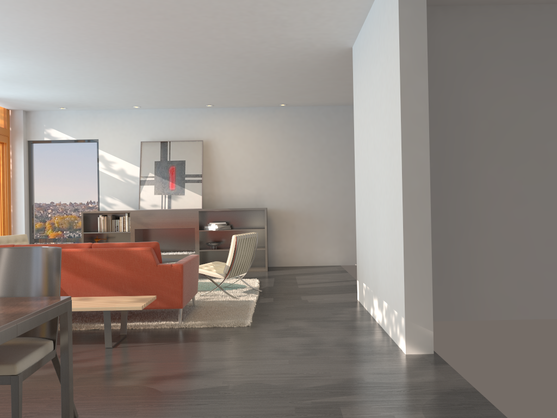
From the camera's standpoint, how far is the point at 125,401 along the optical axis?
2942 mm

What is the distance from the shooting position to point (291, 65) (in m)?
6.75

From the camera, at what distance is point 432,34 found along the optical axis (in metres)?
4.82

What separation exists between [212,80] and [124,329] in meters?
4.32

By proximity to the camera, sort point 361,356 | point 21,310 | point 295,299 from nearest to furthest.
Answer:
point 21,310
point 361,356
point 295,299

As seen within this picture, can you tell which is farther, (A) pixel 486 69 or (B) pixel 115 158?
(B) pixel 115 158

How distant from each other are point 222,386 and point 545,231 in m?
3.57

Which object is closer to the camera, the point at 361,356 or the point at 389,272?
the point at 361,356

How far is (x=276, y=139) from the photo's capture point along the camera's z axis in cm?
951

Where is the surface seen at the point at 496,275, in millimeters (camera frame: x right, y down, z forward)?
(2178, 701, 4811)

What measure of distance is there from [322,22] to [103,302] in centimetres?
360

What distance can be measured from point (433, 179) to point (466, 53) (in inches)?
51.7

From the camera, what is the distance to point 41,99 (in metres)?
8.49

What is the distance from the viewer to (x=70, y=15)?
488cm

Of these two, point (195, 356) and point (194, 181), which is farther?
point (194, 181)

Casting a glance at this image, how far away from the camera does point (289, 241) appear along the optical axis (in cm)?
949

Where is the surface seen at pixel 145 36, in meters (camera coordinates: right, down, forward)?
(-1.52, -1.92, 5.52)

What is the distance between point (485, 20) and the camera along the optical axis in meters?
4.82

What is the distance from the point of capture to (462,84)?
4.82 metres

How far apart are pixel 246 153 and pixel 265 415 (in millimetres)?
7161

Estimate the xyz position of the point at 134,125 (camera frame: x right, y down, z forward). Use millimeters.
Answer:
(-2844, -1562, 9500)

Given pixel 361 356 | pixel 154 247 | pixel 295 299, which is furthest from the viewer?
pixel 295 299

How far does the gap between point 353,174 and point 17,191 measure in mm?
6554
